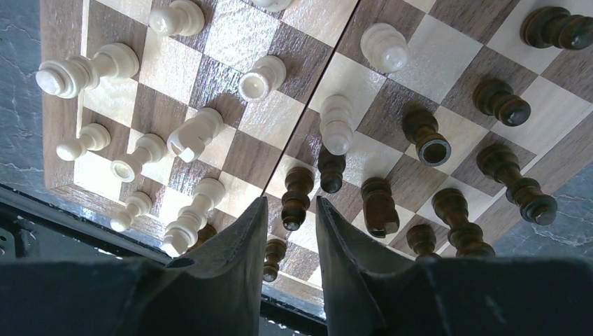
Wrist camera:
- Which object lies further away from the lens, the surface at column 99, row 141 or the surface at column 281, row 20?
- The surface at column 99, row 141, I'd say.
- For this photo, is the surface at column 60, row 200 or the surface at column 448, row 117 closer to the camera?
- Pretty sure it's the surface at column 448, row 117.
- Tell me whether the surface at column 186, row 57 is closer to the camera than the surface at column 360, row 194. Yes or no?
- yes
